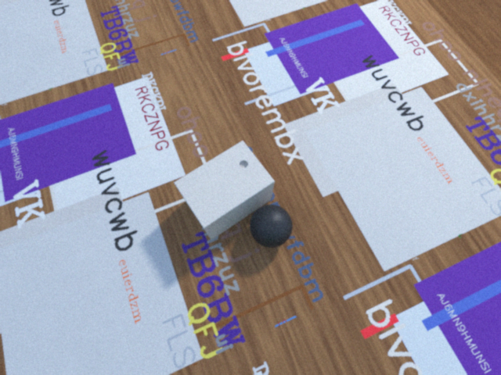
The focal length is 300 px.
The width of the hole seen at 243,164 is 0.3 inches.
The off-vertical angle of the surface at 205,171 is 90°.
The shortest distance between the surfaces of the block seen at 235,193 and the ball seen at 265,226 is 0.2 inches.
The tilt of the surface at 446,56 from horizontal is 0°.
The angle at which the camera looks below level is 69°.
